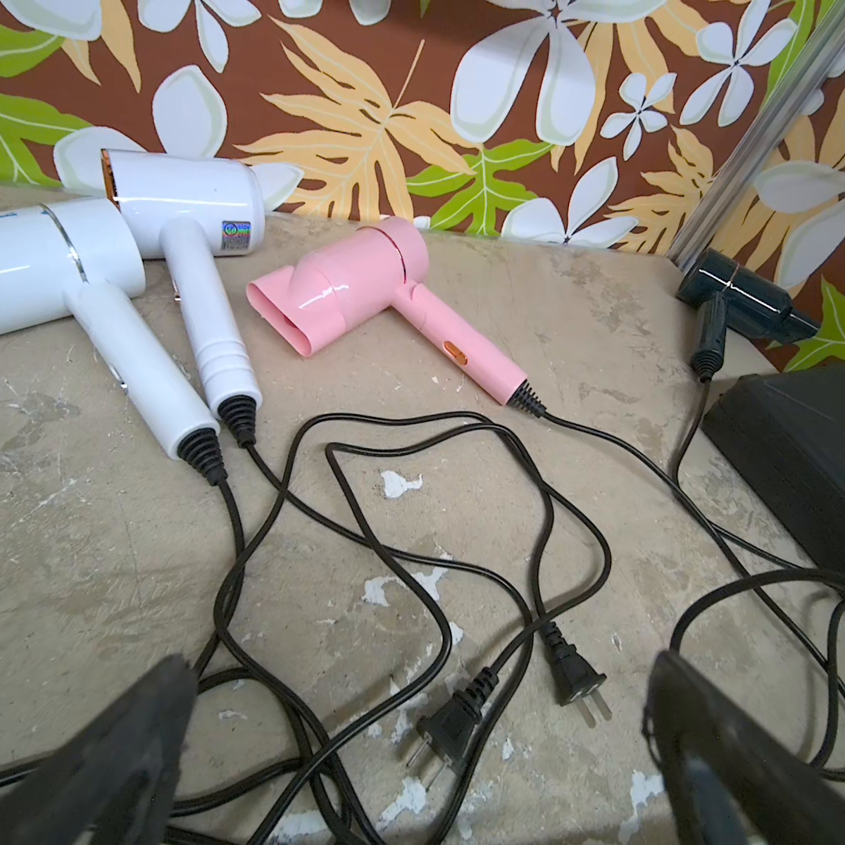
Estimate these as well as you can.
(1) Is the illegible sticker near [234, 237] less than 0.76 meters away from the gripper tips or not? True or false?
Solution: true
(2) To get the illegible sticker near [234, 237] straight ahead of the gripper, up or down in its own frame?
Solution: up
